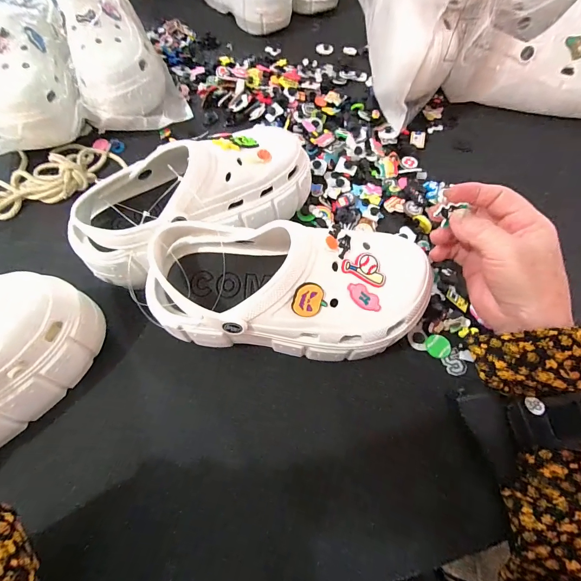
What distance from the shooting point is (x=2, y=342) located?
9.58 inches

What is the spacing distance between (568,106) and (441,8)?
0.276 m

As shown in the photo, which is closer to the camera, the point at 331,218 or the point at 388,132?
the point at 331,218

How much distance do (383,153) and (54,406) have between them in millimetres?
478

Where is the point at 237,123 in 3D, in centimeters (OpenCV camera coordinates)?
(-7.8, -24.6, 47.6)

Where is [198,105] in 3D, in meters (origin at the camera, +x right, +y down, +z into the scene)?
(-0.138, -0.278, 0.485)

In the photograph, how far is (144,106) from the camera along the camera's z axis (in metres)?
0.435

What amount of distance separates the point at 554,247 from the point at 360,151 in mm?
276

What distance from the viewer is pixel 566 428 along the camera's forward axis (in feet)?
0.757

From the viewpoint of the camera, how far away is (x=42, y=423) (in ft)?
0.964

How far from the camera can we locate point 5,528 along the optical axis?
0.173 meters

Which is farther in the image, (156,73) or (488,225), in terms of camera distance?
(156,73)

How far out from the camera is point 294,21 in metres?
0.619

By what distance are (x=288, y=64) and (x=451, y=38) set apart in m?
0.255

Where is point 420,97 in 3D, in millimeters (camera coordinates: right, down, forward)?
(174, -260, 438)

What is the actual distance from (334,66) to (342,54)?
0.145ft

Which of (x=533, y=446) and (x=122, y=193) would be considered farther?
(x=122, y=193)

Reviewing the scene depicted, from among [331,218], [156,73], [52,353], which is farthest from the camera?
[156,73]

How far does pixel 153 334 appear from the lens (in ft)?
1.083

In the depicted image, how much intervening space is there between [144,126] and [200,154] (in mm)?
236

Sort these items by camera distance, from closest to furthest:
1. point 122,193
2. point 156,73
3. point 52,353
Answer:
point 52,353 → point 122,193 → point 156,73

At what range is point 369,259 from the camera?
0.844 feet

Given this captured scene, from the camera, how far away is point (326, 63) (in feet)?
1.809
